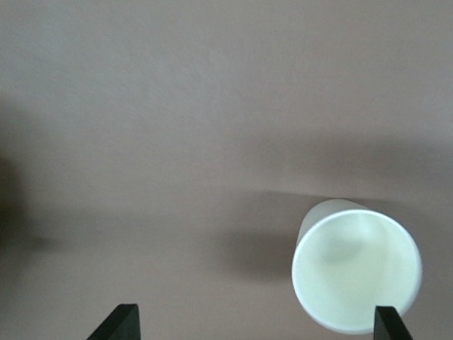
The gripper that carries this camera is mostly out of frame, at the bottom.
Q: How distant is the cup seen at (356,264) from the gripper fingertips?
A: 16.1 centimeters
